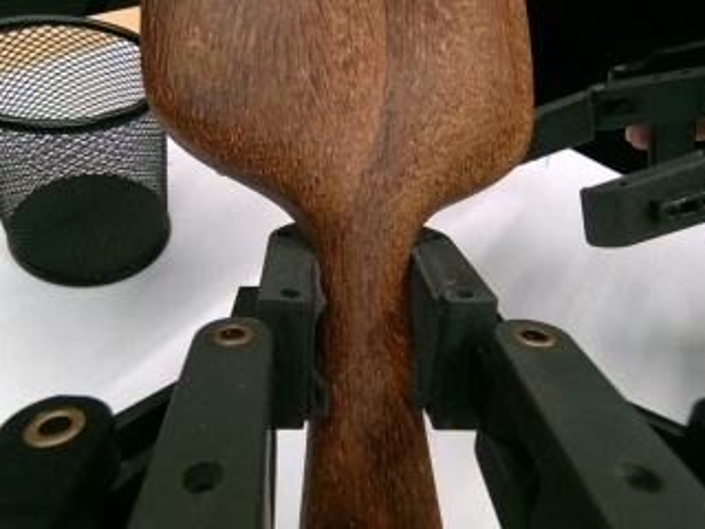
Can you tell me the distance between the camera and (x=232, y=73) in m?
0.08

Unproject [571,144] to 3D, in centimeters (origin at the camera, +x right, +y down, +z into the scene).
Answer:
(10.6, -5.8, 23.8)

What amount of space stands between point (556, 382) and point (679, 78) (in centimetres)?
20.7

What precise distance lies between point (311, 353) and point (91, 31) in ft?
0.71

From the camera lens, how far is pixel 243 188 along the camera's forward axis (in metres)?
0.32

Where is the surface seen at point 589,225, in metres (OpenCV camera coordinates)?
(0.083, -0.014, 0.172)

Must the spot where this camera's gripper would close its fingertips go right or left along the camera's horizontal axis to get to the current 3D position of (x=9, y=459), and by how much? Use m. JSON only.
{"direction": "left", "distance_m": 0.041}

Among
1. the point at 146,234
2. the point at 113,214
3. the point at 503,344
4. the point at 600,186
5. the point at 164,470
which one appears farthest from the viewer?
the point at 146,234

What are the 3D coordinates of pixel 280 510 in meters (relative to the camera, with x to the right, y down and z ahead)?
(-0.029, 0.100, 0.192)

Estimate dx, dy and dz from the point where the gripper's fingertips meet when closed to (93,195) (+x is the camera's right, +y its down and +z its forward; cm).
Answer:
(-11.6, -3.2, 9.0)

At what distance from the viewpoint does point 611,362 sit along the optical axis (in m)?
0.29

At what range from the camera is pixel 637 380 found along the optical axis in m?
0.29

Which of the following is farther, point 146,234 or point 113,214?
point 146,234

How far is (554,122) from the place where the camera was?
0.763 ft

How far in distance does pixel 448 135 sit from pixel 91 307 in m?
0.21

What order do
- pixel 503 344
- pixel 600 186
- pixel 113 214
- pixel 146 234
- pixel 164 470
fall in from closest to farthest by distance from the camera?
1. pixel 164 470
2. pixel 503 344
3. pixel 600 186
4. pixel 113 214
5. pixel 146 234

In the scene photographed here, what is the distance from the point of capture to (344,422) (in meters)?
0.08

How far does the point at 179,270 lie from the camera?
10.10 inches

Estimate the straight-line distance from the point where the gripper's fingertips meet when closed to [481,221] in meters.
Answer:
0.26

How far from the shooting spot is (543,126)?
236 mm

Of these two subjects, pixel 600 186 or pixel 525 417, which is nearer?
pixel 525 417

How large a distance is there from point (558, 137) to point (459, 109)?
0.577ft

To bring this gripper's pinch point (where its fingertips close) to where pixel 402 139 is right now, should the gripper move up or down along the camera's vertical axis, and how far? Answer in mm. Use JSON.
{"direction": "up", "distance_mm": 23}

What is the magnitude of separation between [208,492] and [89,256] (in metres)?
0.22

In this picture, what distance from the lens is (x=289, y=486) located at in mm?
199

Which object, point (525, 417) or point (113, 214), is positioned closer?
point (525, 417)

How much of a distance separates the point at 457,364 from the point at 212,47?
0.07 m
